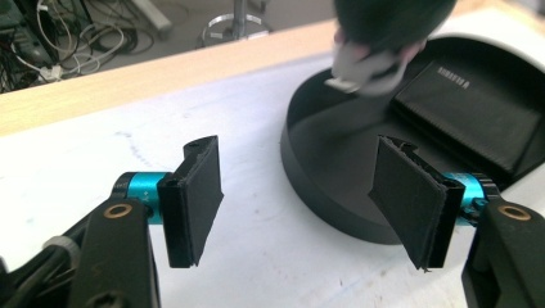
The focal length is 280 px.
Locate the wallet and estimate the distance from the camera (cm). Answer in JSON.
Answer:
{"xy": [469, 116], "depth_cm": 25.3}

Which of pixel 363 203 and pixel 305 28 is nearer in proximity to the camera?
pixel 363 203

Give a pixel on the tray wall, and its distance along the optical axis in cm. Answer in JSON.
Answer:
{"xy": [328, 205], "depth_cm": 18.0}

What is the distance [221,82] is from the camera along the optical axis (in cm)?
26.5

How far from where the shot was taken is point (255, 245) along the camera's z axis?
181 millimetres

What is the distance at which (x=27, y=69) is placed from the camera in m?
1.062

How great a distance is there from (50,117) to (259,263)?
0.215 meters

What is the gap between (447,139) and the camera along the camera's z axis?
23.8 cm

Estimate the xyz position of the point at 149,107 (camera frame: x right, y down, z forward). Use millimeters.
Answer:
(-105, -40, 238)

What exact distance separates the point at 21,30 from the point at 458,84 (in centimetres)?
135.8

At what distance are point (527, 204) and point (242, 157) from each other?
23.1 cm

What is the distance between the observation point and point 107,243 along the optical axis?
57 millimetres

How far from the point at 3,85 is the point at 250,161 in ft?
4.219

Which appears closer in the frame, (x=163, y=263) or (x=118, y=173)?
(x=163, y=263)

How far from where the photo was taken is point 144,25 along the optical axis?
135.1 centimetres

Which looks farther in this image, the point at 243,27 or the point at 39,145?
the point at 243,27

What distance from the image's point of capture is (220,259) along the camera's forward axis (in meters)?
0.174

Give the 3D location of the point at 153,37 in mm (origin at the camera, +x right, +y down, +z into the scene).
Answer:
(-559, -547, 1302)

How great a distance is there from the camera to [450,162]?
23.8 cm
